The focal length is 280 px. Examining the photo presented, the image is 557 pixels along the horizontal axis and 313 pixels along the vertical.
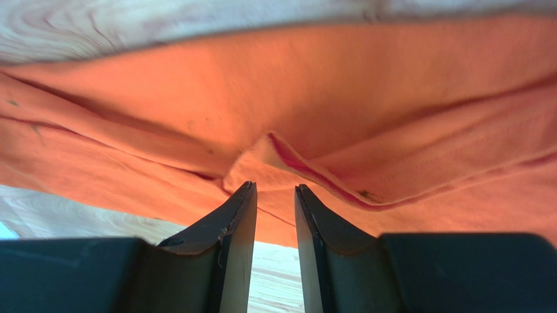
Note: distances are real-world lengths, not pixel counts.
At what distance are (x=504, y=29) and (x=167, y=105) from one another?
188 millimetres

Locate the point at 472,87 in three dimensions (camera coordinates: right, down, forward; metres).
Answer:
(0.094, -0.033, 0.132)

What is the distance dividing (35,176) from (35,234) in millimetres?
210

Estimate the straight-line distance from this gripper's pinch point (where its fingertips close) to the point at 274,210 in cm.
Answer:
6.4

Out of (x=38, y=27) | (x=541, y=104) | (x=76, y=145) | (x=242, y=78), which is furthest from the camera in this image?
(x=76, y=145)

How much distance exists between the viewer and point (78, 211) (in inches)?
13.38

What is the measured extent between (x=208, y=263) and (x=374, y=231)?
165mm

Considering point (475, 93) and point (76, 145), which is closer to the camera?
point (475, 93)

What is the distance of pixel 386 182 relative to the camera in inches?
6.50

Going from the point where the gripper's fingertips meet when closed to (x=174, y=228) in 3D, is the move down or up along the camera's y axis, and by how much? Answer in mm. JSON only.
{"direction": "down", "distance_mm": 60}

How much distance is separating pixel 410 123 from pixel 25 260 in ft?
0.521

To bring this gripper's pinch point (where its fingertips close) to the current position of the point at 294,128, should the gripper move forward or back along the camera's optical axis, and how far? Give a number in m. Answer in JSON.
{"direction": "forward", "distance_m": 0.026}

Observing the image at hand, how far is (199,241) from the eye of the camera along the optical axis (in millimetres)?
75

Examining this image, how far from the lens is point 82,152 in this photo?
0.796 ft

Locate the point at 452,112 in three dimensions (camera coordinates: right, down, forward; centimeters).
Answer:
(8.9, -2.1, 13.9)

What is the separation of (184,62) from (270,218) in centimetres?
12.5

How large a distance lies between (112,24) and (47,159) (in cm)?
17.3

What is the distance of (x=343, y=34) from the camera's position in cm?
13.9

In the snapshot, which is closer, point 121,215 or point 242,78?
point 242,78

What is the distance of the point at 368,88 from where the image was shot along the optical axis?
0.490 ft

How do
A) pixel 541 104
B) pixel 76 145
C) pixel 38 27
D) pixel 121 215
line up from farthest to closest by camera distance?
pixel 121 215 > pixel 76 145 > pixel 38 27 > pixel 541 104

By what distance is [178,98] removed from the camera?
186 mm

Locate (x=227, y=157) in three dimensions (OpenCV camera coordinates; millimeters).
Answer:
(-34, 1, 199)

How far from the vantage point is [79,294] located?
31mm

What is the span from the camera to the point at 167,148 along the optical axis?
20.2cm

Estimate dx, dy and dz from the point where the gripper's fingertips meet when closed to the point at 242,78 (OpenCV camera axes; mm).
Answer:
(-19, -63, 17)

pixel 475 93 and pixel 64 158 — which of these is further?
pixel 64 158
